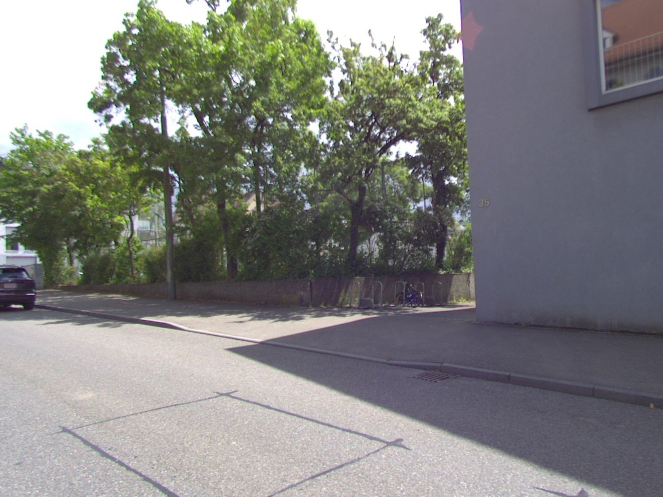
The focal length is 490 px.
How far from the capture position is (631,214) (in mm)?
8275

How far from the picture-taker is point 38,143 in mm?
32285

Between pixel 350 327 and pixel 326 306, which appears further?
pixel 326 306

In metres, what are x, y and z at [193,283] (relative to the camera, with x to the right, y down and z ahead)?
(-5.26, 1.34, 19.31)

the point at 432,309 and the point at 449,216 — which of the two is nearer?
the point at 432,309

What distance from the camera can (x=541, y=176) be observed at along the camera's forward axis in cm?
945

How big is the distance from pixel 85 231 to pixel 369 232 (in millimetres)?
16394

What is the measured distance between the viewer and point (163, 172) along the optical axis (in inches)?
828

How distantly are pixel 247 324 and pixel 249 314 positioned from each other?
2.10m

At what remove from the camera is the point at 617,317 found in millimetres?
8387

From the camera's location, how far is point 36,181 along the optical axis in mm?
31816

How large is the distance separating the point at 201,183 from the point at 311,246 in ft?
12.9

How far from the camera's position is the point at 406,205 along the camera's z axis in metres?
18.7

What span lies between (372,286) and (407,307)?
6.81 ft

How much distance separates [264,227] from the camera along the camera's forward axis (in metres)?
16.0

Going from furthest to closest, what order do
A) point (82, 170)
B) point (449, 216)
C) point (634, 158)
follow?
point (82, 170)
point (449, 216)
point (634, 158)

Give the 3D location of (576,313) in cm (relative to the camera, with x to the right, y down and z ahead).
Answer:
(464, 119, 892)

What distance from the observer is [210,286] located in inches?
724

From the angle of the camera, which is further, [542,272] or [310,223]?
[310,223]

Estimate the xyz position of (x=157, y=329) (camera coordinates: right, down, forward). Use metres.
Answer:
(-3.99, 1.82, 11.62)

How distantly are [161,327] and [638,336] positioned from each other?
1012 cm

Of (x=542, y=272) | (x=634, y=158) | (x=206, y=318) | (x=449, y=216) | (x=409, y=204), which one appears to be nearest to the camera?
(x=634, y=158)

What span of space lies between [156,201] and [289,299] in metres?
12.2
